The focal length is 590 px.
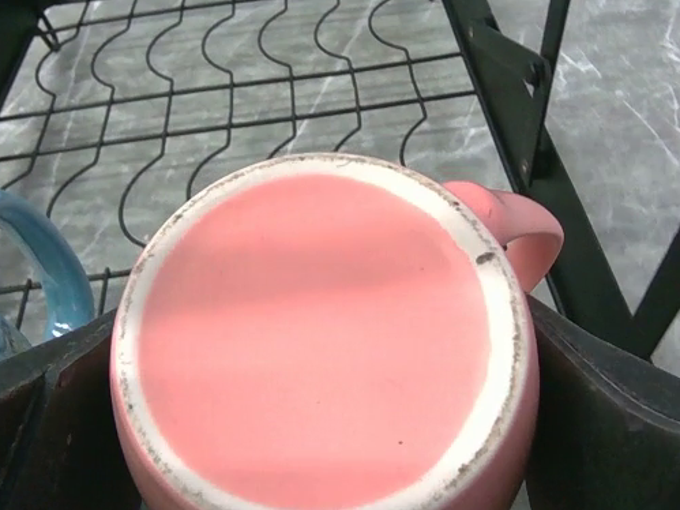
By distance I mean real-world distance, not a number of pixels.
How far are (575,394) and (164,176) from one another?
0.286 meters

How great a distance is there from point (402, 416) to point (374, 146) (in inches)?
10.51

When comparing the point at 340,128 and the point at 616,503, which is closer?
the point at 616,503

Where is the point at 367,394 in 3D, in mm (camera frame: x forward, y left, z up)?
(84, -4, -19)

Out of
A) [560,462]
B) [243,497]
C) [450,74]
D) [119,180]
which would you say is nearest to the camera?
[243,497]

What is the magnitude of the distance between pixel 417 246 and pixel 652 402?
4.0 cm

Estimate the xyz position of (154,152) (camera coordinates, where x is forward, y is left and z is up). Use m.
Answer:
(0.351, 0.109, 0.061)

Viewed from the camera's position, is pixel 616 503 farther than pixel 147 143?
No

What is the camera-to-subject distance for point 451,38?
0.388m

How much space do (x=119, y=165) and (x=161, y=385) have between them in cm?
28.8

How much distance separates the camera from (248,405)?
0.275ft

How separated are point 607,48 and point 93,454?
0.383m

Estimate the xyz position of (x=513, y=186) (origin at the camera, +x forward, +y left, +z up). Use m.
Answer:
(0.303, -0.090, 0.036)

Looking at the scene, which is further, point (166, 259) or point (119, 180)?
point (119, 180)

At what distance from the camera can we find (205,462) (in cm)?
8.0

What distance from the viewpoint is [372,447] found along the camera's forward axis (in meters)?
0.080

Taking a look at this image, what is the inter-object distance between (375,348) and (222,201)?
37 millimetres

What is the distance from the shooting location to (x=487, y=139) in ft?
1.083

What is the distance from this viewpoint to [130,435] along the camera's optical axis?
0.276 feet

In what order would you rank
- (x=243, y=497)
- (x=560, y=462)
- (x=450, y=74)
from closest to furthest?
(x=243, y=497) → (x=560, y=462) → (x=450, y=74)

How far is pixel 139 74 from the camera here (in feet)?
1.302

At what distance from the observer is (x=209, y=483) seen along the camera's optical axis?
0.079 meters

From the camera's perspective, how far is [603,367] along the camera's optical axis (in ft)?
0.302
